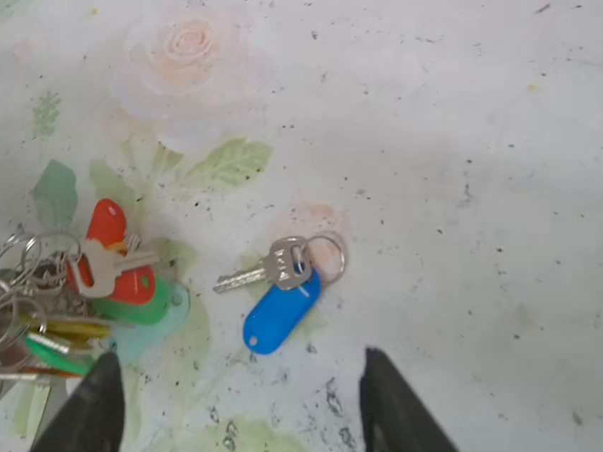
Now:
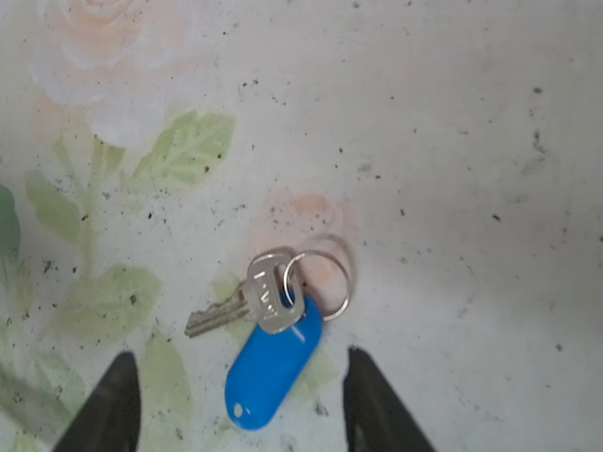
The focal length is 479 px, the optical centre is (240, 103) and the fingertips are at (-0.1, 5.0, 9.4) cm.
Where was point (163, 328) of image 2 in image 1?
[194, 286]
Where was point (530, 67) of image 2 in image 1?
[466, 148]
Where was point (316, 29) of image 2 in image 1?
[338, 101]
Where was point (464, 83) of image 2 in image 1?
[427, 150]
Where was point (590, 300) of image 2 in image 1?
[489, 286]
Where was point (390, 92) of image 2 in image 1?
[382, 148]
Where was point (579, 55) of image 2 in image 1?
[493, 145]
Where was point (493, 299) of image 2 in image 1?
[433, 281]
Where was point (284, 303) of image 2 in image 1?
[296, 271]
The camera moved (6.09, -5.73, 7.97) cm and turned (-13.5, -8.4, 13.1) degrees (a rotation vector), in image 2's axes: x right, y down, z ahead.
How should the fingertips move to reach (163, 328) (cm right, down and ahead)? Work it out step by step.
In image 1: (194, 286)
Lens distortion: small
With the camera's turn undone = (194, 286) rotated by (13.5, 8.4, -13.1) degrees = (293, 164)
Disparity in y = 164 - 328 = -164 px
Pixels from centre = 164 - 103 = 61 px
Depth = (focal length * move down - pixels from centre * move ahead) / disparity = (479 * (-5.73) - 61 * 7.97) / (-164) = (-2744.67 - 486.17) / (-164) = -3230.84 / (-164) = 19.7 cm
Right of the camera ≈ -3.1 cm
Down from the camera ≈ 8.6 cm
Offset = (right, down, depth) - fingertips = (-3.1, 8.6, 19.7) - (-0.1, 5.0, 9.4) = (-3.0, 3.6, 10.3) cm
Would closing now pinch that exact spot? no
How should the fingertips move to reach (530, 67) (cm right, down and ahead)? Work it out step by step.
In image 1: (466, 148)
Lens distortion: small, but non-square pixels can throw off triangulation
Depth by eye ≈ 15.4 cm
Right of the camera = (x - centre x) * depth / focal length = (530 - 240) * 15.4 / 479 = 9.3 cm
Down from the camera = (y - centre y) * depth / focal length = (67 - 103) * 15.4 / 479 = -1.2 cm
Offset = (right, down, depth) - fingertips = (9.3, -1.2, 15.4) - (-0.1, 5.0, 9.4) = (9.4, -6.2, 6.0) cm
Would closing now pinch that exact spot? no
